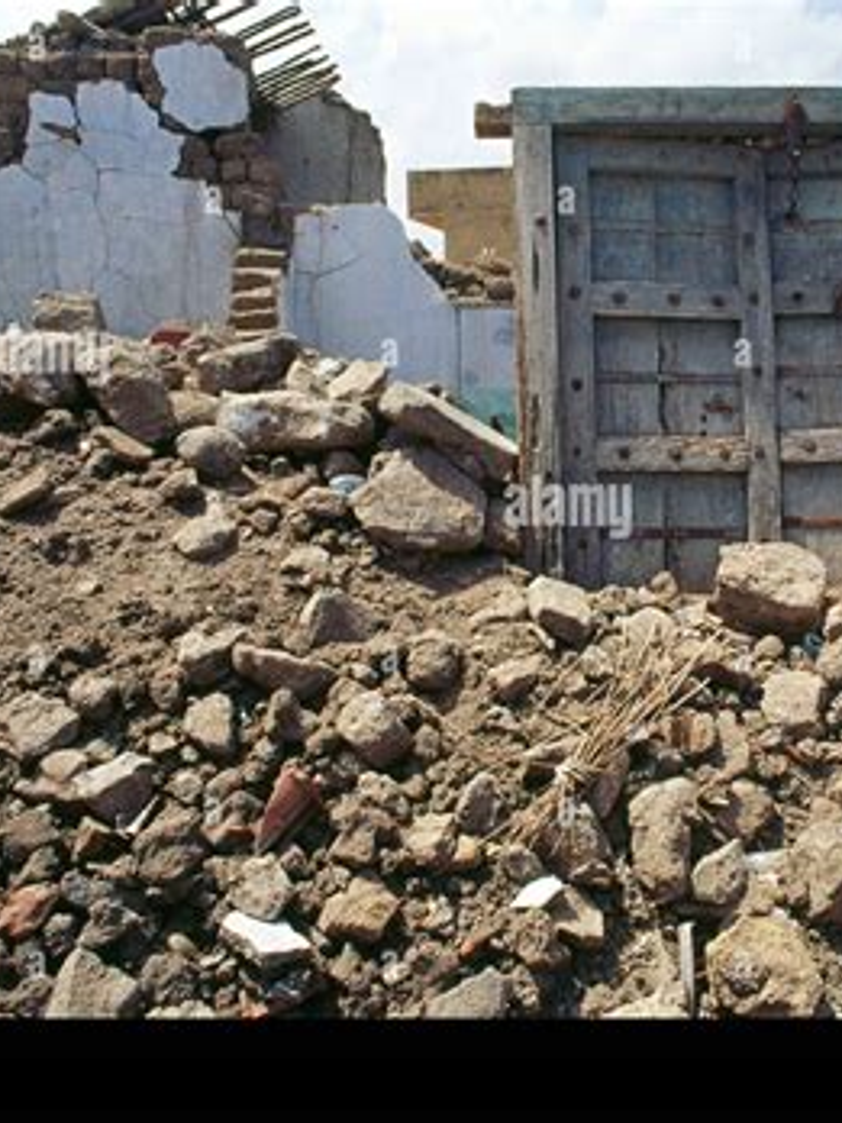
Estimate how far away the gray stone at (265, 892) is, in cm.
283.8
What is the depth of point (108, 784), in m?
2.982
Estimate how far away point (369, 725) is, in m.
3.204
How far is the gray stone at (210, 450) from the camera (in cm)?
410.2
